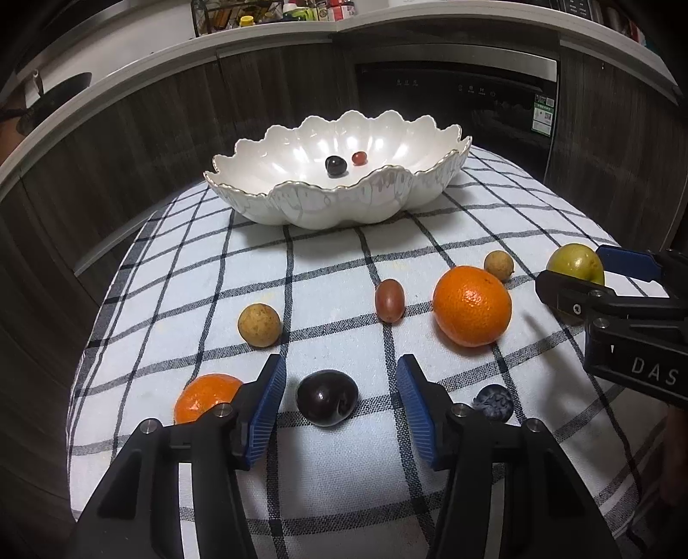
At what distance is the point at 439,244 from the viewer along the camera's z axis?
0.675ft

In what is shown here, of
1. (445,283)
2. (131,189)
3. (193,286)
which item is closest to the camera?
(445,283)

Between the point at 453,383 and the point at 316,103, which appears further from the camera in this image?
the point at 316,103

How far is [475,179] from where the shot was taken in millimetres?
281

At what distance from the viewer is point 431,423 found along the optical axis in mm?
67

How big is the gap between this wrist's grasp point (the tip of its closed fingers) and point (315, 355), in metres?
0.022

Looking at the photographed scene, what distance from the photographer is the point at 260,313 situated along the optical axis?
5.76 inches

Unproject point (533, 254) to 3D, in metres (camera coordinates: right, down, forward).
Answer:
(0.165, -0.033, 0.180)

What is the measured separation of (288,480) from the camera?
0.319 feet

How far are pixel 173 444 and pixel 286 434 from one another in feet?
0.215

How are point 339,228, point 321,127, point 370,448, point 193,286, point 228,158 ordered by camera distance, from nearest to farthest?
point 370,448, point 193,286, point 339,228, point 228,158, point 321,127

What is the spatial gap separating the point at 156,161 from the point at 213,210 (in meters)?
0.406

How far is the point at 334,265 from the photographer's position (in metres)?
0.201

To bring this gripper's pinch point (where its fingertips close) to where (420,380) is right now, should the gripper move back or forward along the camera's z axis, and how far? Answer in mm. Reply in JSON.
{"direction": "back", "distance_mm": 41}

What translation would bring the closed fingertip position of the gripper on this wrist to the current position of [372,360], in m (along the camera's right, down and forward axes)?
(0.017, 0.002, 0.010)

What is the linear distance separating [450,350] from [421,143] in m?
0.282

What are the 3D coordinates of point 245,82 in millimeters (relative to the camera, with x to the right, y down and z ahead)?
(-251, -551, 494)

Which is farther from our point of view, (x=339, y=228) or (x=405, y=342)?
(x=339, y=228)

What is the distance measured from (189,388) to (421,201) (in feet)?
0.688

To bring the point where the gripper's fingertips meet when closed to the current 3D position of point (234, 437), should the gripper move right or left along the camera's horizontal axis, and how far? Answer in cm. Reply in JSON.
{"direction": "left", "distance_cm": 3.1}

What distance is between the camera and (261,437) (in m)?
0.072

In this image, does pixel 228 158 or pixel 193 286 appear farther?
pixel 228 158

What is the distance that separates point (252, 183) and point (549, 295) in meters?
0.317

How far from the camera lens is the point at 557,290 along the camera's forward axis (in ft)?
0.344

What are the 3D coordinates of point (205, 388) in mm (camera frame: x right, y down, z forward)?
(-61, 43, 102)

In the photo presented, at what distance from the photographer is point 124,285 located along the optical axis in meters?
0.216

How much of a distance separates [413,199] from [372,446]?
0.178 meters
